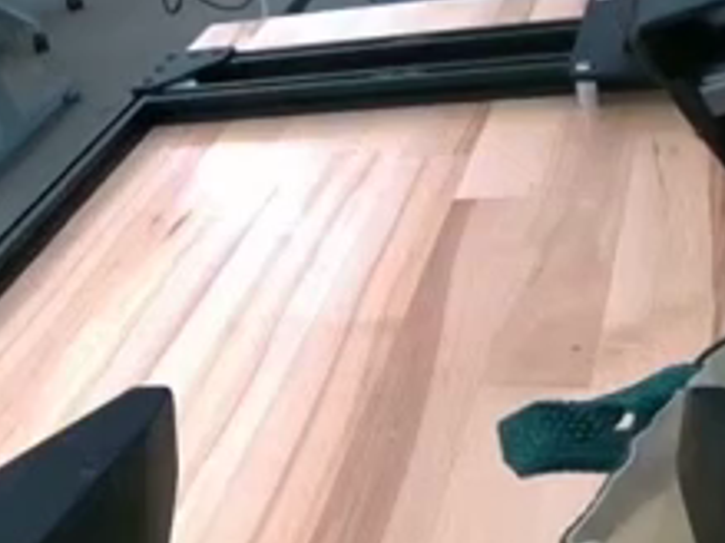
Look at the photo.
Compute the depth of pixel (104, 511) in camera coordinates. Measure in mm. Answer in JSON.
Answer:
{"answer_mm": 83}
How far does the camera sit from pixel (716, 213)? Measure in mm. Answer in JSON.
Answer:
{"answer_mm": 509}
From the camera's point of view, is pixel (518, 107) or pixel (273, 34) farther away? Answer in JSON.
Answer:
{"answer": "pixel (273, 34)"}
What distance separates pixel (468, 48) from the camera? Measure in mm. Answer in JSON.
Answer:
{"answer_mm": 707}
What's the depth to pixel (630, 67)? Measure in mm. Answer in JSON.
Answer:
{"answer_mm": 615}
